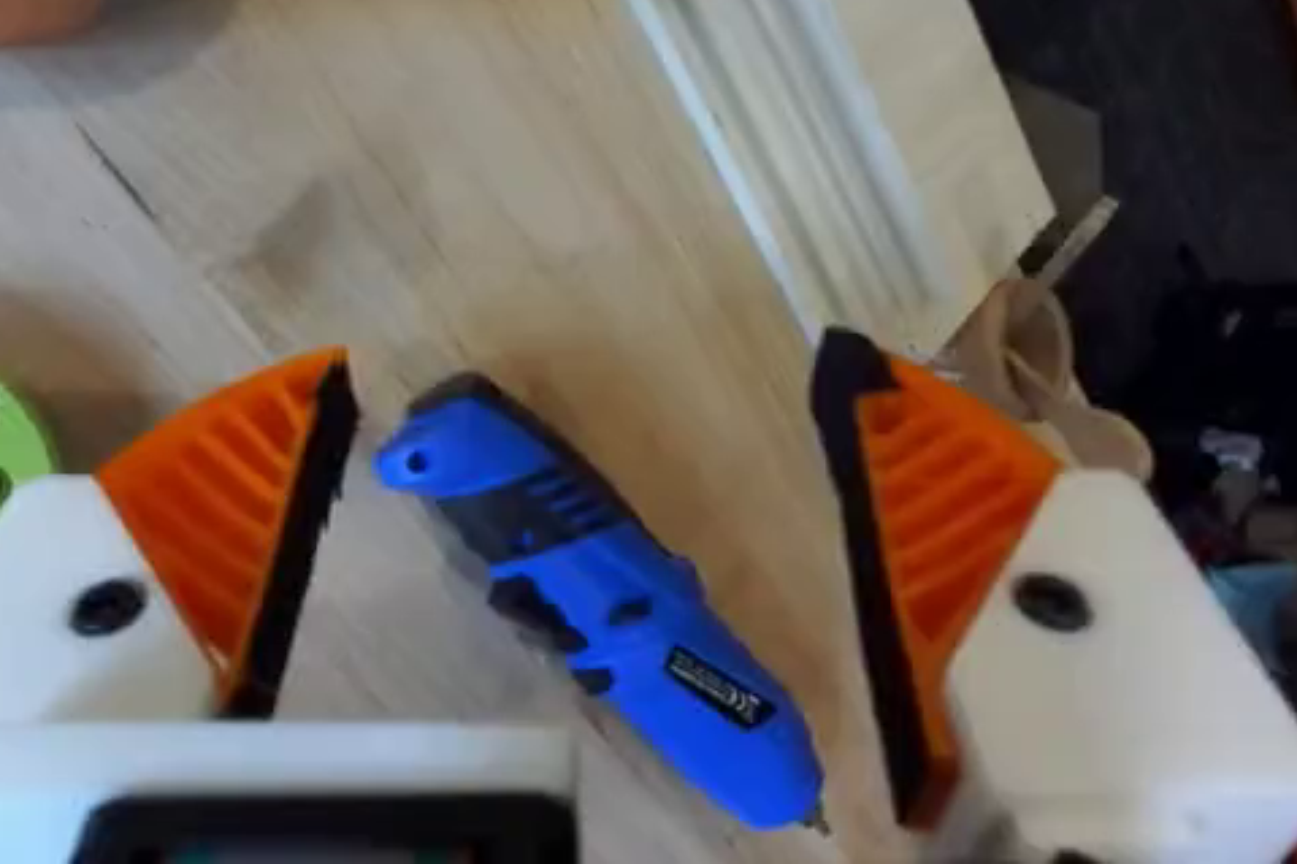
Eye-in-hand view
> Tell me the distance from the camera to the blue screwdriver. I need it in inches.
Around 11.7 inches
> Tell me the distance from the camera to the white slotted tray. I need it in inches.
Around 14.8 inches
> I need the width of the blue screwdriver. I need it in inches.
Around 2.0 inches
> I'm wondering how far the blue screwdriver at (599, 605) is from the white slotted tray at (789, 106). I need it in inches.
Around 7.9 inches
